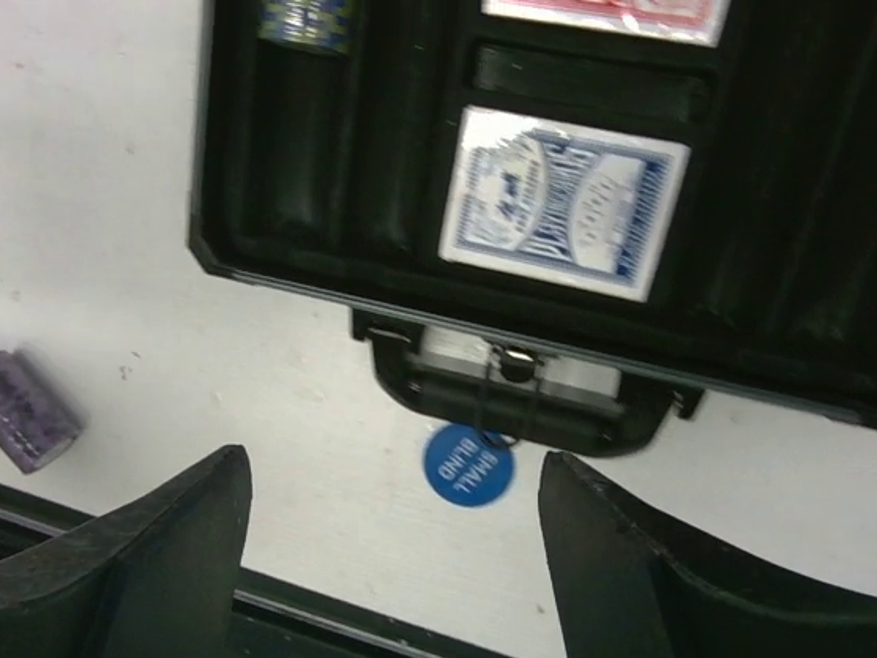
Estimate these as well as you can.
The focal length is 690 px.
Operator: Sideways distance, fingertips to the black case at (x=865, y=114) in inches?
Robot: 6.9 in right
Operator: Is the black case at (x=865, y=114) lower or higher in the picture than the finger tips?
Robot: higher
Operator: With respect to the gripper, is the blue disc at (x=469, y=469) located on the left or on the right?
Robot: right
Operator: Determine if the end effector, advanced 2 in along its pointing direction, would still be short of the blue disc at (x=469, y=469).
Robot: yes
